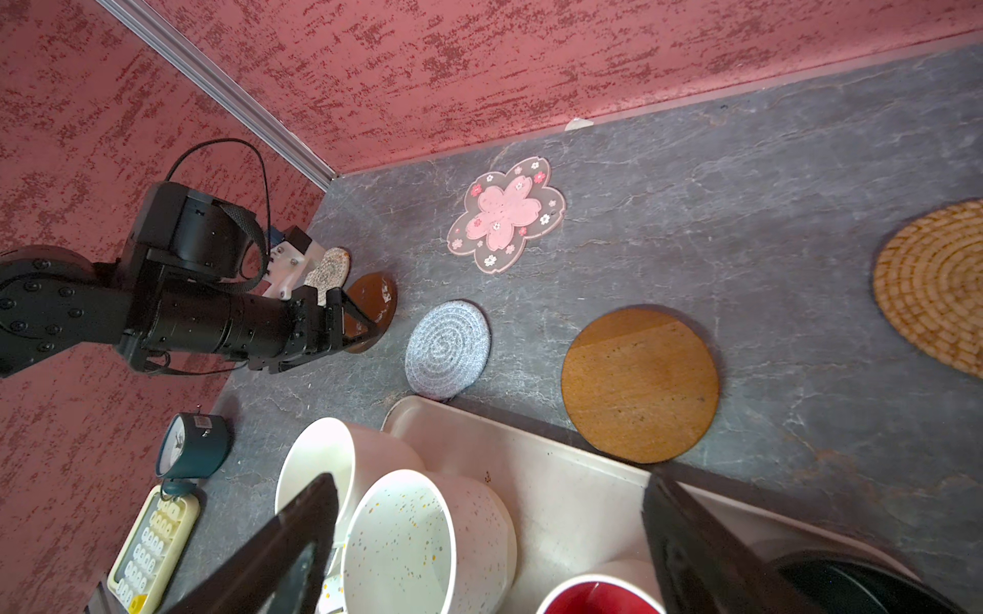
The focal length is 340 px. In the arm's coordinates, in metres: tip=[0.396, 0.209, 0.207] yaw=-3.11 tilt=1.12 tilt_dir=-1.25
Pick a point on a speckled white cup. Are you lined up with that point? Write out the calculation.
Speckled white cup: pixel (428, 557)
Spot straight below the gripper: (628, 524)
Gap right in the picture ≈ -0.157 m
Gap up in the picture ≈ -0.020 m
Picture right, in the arm's axes = (cos(yaw), sin(yaw)) = (cos(-3.11), sin(-3.11)) = (-1.000, -0.032)
Picture up, in the arm's axes = (-sin(yaw), cos(yaw)) = (0.032, -1.000)
Move = gap right * picture right + gap up * picture up = -0.157 * (-1.000, -0.032) + (-0.020) * (0.032, -1.000) = (0.156, 0.025) m
New position = tip + move = (0.396, 0.209) + (0.156, 0.025) = (0.552, 0.234) m
Distance to move = sqrt(0.156^2 + 0.025^2) = 0.158 m
Lined up (within 0.02 m)? 0.158 >= 0.02, so no
